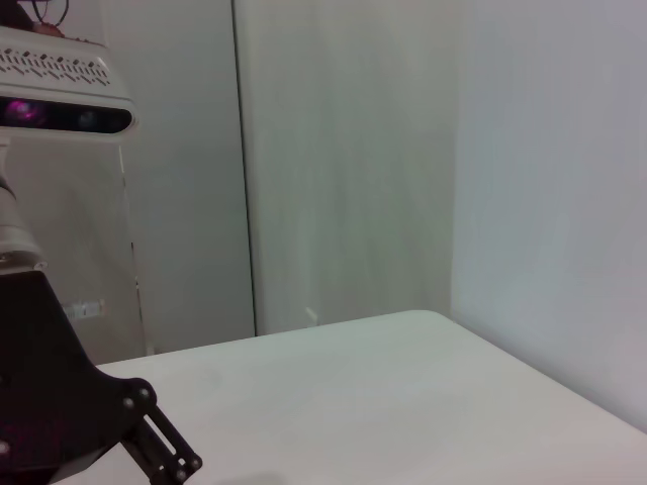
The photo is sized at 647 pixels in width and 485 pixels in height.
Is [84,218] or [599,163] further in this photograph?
[84,218]

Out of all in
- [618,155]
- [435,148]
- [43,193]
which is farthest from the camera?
[43,193]

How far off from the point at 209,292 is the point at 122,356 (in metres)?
0.320

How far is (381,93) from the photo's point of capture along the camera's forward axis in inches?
44.30

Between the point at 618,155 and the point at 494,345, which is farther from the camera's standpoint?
the point at 494,345

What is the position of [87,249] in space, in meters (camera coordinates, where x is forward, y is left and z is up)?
(1.753, 0.691, -0.014)

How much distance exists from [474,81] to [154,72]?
50.22 inches

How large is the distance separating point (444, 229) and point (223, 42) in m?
1.044

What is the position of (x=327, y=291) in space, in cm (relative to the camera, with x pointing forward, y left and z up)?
(146.4, 0.8, -11.4)

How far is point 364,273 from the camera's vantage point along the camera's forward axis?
1277 millimetres

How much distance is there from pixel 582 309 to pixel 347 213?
2.607ft

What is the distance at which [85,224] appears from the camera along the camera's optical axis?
173.6 cm

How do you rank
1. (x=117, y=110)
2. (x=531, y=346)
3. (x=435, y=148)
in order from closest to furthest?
(x=117, y=110)
(x=531, y=346)
(x=435, y=148)

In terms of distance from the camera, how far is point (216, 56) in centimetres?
174.7

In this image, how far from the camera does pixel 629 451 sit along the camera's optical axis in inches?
18.03

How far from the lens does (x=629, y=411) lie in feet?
1.676

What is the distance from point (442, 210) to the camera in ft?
3.271

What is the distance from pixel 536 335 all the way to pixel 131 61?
1.434 metres

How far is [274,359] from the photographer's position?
1.999ft

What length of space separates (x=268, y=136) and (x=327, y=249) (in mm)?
410

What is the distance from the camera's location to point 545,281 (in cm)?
58.4

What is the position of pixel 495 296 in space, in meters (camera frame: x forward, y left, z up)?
(0.656, -0.177, -0.056)

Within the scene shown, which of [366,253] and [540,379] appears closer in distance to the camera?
[540,379]
